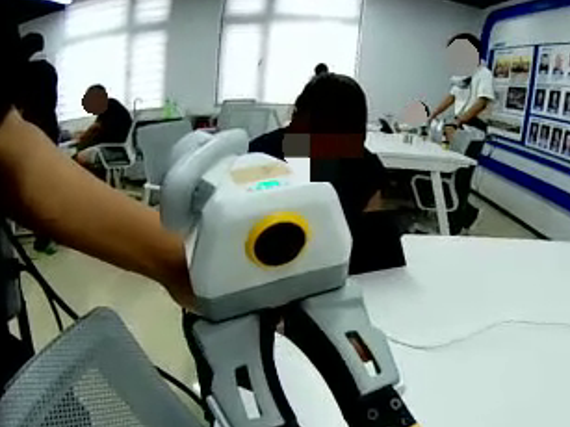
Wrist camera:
> What's the as-the-crow-flies distance from point (366, 375) to point (69, 97)? Measure in cm. Round it. Leave out the unit.
552
> distance from point (494, 73) to point (112, 8)? Measure in cm. Round it. Leave out the unit.
472
> Depth of point (199, 25) from the viewer? Measure in cm. Round it. Leave out the unit.
430
> What's the depth to point (69, 97)? Measure in cm. Round it. Leave out the unit.
451
